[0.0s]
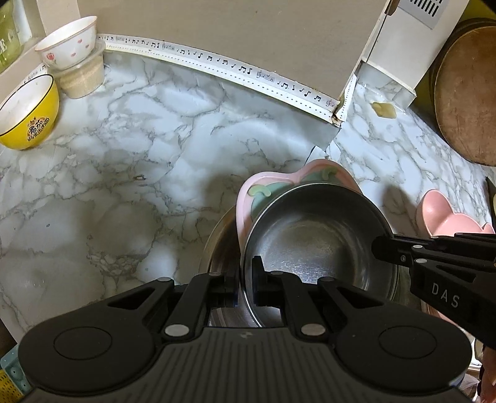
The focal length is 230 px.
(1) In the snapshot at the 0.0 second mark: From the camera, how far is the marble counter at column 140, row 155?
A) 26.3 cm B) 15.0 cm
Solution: A
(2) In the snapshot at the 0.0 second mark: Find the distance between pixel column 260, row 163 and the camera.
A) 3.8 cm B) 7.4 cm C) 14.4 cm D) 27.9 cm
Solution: D
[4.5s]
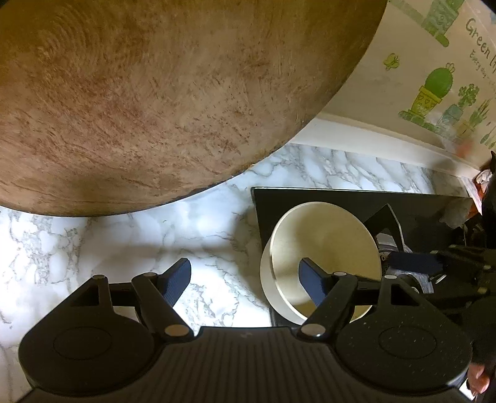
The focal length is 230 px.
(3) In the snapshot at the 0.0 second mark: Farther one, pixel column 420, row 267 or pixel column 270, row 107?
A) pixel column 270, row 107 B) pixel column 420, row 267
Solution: A
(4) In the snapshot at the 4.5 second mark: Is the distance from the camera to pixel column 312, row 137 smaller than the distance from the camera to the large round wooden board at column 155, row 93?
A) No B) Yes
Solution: A
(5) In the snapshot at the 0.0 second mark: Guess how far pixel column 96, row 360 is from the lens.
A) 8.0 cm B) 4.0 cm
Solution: B
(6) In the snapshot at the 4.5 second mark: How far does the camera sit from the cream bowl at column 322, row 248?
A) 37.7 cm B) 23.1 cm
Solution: B
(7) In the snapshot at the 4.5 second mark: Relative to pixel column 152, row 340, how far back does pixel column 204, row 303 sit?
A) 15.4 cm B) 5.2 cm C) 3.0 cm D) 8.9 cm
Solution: A
